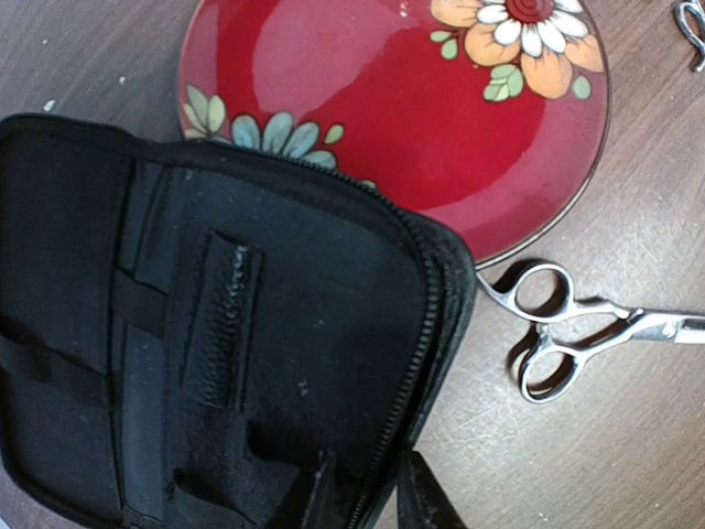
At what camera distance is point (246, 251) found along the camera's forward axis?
0.104 m

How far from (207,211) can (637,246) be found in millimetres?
167

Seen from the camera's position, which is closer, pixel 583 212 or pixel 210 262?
pixel 210 262

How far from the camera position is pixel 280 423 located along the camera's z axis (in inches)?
4.24

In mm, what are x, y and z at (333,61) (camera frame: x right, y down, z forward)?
(-11, -78, 120)

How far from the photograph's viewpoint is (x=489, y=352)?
0.136 metres

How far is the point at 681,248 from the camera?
126 mm

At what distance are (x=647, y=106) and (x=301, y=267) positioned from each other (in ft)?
0.533

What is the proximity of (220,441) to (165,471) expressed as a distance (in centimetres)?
4.7

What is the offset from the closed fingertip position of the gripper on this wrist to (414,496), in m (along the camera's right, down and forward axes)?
(0.010, -0.007, -0.026)

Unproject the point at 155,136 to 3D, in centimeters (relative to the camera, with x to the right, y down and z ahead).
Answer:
(-8.8, -5.9, 13.4)

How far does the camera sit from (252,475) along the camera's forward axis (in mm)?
113

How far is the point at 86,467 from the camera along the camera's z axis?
0.142 m

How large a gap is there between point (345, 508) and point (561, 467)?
0.114 meters

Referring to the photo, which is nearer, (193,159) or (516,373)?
(193,159)

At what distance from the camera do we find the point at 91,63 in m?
0.131

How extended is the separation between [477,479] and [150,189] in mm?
178

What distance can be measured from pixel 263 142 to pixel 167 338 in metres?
0.078

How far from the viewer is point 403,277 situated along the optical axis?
85 mm

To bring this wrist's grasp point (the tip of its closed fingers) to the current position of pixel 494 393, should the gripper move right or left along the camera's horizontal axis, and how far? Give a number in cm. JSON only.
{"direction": "right", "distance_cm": 5.2}

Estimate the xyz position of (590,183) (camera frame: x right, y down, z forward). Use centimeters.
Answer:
(9.2, -3.7, 12.7)

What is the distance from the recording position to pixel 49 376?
12.9 centimetres

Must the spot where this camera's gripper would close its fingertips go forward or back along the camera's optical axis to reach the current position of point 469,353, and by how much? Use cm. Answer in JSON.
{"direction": "forward", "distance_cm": 4.4}

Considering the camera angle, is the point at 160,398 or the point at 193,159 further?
the point at 160,398

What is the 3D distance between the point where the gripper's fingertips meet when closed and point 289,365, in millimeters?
37
